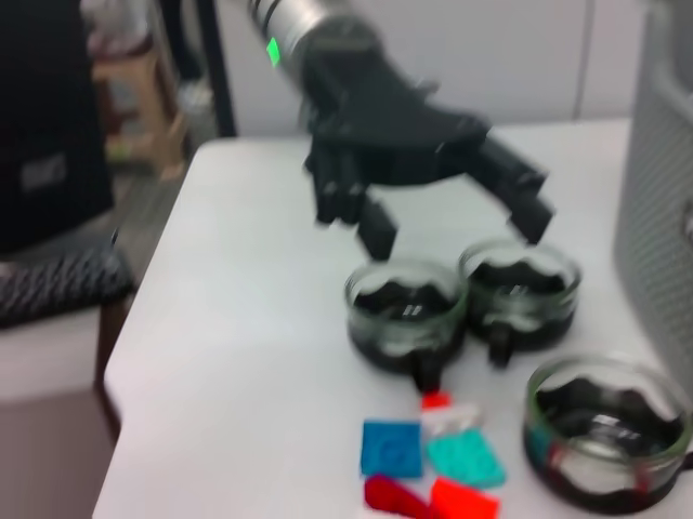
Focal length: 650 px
Find the depth of point <144, 488>. -> about 0.343 m
Quick one: point <382, 490> or point <623, 287>, which is farther out from the camera? -> point <623, 287>
Depth check: which is nearer the camera, point <166, 241> or point <575, 34>? -> point <166, 241>
Looking at this photo, what's the depth of point <220, 270>? -> about 0.519 m
What's the distance from my viewpoint to point <21, 279>? -> about 0.848 m
